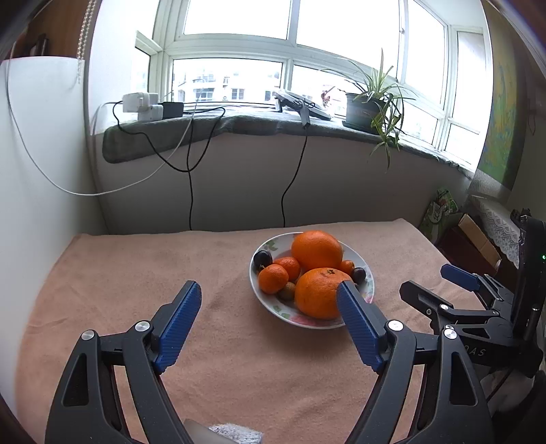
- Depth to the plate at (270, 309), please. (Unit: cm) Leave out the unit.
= 22.6
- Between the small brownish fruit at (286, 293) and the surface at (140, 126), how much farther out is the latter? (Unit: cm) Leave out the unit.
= 10.2
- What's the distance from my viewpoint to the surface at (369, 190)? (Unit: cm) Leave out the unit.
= 60.3
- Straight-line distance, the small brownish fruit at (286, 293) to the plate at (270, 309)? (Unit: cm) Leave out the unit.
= 4.0
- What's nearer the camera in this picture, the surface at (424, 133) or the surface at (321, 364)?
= surface at (321, 364)
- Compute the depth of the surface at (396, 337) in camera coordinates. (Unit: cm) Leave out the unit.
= 6.3
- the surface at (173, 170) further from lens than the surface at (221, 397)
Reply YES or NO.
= YES.
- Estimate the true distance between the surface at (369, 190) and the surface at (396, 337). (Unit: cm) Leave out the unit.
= 62.2
